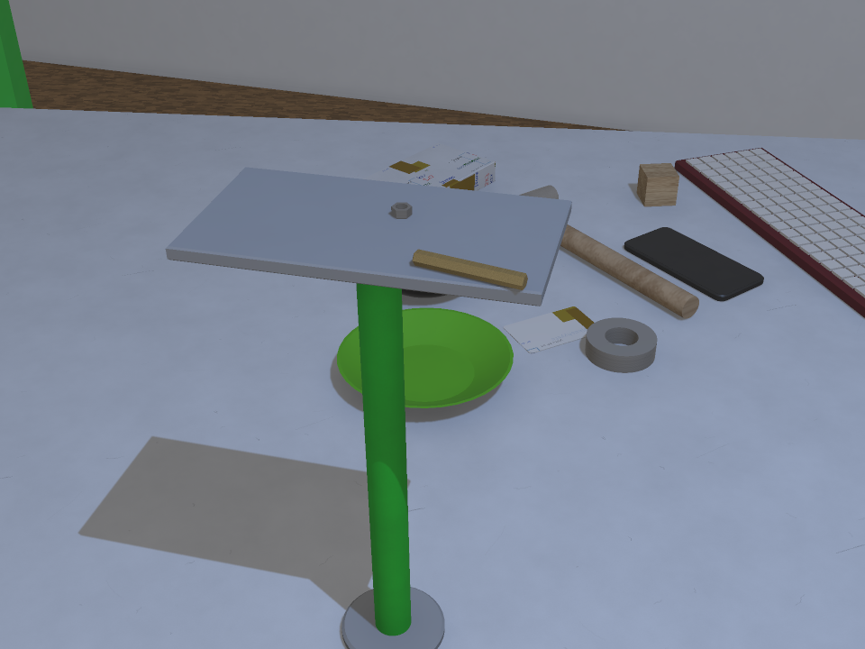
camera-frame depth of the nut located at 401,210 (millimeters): 545
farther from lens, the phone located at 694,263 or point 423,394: phone located at 694,263
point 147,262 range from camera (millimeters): 1155
